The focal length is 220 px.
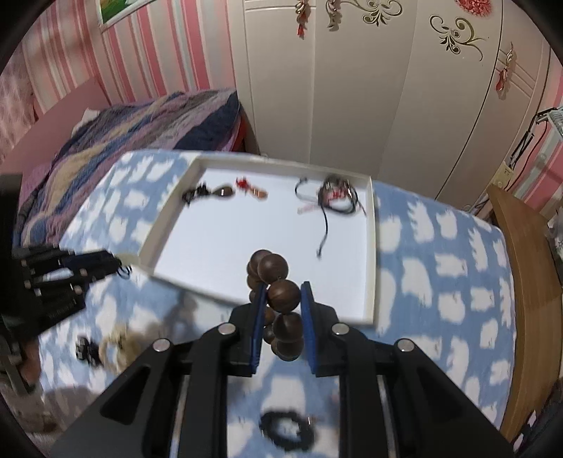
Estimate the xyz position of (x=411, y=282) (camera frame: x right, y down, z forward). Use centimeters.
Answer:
(19.1, 7.4, 27.3)

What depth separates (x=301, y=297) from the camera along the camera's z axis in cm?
11.2

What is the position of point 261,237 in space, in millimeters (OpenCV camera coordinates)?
(-31, 10, 323)

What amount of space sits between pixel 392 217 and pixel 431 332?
20.0cm

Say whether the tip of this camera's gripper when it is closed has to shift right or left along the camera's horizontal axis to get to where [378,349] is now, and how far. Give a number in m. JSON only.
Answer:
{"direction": "right", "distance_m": 0.034}

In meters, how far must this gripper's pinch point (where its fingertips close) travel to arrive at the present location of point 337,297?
0.17

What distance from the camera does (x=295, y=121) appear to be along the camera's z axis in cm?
101.1

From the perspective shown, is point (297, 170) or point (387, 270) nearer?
point (387, 270)

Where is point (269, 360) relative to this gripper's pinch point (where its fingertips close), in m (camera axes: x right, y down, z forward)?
(-0.016, 0.120, 0.101)

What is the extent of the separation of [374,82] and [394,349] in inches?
40.04

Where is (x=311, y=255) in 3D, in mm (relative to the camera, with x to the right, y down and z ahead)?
(42, 35, 305)

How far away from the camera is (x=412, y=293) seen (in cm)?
26.4

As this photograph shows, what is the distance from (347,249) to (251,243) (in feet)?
0.47

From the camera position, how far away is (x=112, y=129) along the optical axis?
110.0 centimetres

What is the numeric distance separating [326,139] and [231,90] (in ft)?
2.56

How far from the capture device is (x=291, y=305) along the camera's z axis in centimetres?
11.4

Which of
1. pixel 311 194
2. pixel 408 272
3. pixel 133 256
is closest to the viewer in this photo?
pixel 133 256

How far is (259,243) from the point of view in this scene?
31.8 centimetres

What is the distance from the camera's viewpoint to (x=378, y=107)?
2.654ft

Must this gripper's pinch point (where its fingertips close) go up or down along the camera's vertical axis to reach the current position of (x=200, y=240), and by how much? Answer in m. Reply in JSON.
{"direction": "up", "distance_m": 0.023}

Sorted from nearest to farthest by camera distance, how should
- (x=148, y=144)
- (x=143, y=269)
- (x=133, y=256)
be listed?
(x=133, y=256)
(x=143, y=269)
(x=148, y=144)

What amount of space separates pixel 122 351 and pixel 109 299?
104 millimetres

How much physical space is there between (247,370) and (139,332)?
0.923 feet

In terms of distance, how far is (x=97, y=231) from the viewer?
1.103ft

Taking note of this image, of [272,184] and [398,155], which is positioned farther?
[398,155]

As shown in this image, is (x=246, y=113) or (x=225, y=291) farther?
(x=246, y=113)

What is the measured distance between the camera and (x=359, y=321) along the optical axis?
22.1 cm
